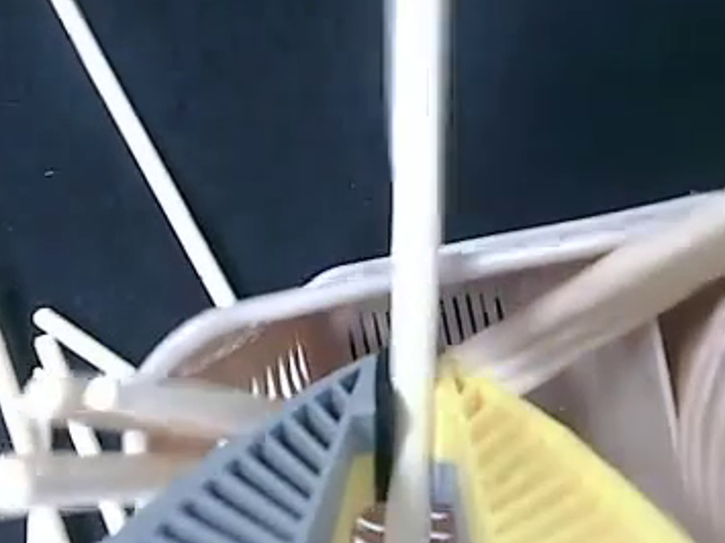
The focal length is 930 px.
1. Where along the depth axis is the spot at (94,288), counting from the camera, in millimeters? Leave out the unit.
284
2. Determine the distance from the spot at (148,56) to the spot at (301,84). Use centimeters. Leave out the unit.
4.6
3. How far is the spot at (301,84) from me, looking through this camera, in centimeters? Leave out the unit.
27.7
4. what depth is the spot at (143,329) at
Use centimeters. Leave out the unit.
28.4
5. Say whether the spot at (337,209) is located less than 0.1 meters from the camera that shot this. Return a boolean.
false
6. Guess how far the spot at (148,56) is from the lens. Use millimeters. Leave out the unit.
279
